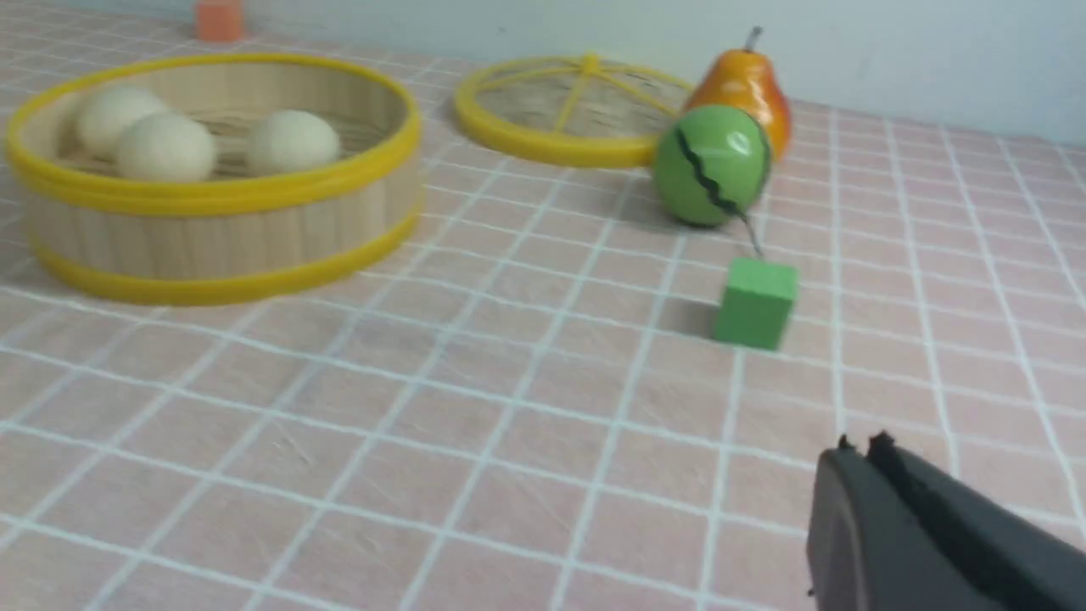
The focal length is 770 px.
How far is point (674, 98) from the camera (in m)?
0.650
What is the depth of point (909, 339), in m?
0.413
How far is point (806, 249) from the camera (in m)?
0.490
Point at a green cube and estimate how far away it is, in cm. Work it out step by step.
Location: (755, 303)
Edges: (745, 346), (766, 262)
Size in the image = sqrt((766 - 745)**2 + (346 - 262)**2) = 87 px
Actual size ~ 4.5 cm
Distance from the camera = focal length * actual size / size in the image = 770 * 4.5 / 87 = 39.8 cm
